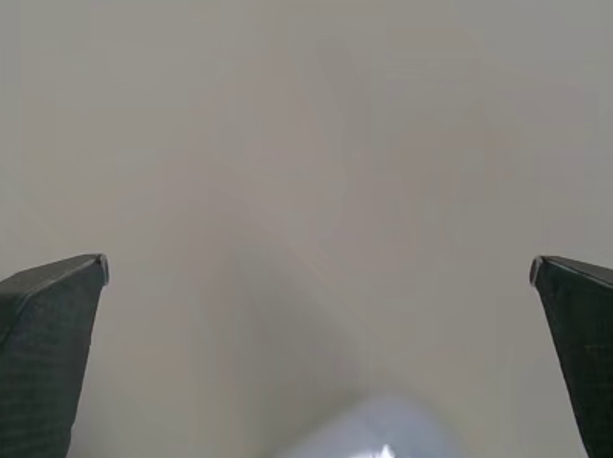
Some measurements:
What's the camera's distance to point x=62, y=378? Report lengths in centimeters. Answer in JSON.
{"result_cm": 8}
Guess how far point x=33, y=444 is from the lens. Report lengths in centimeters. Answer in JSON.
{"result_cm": 7}
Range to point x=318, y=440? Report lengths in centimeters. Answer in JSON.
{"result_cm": 13}
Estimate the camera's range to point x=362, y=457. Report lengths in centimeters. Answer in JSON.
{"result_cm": 13}
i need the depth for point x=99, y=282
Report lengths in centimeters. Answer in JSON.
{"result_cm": 10}
